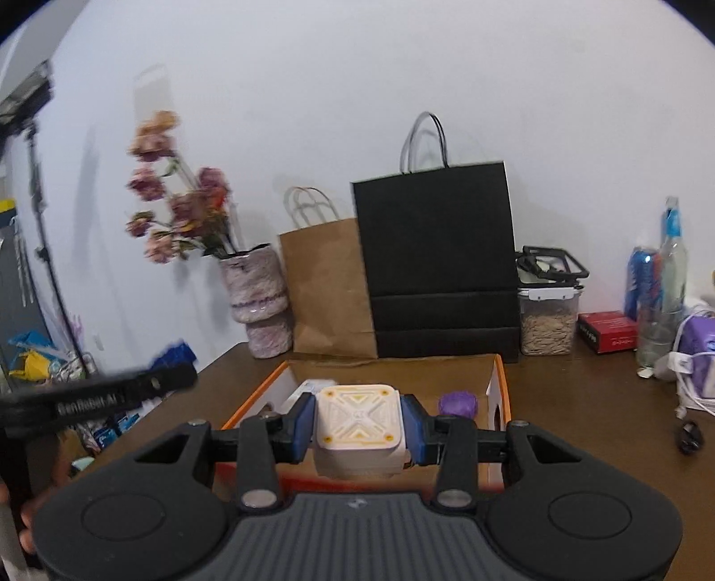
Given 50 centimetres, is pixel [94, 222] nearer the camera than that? No.
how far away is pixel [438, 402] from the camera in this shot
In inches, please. 18.2
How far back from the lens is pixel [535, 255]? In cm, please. 49.3
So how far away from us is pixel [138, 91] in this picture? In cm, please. 68.3
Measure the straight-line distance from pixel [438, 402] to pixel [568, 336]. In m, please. 0.256
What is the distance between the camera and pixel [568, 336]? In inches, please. 18.9
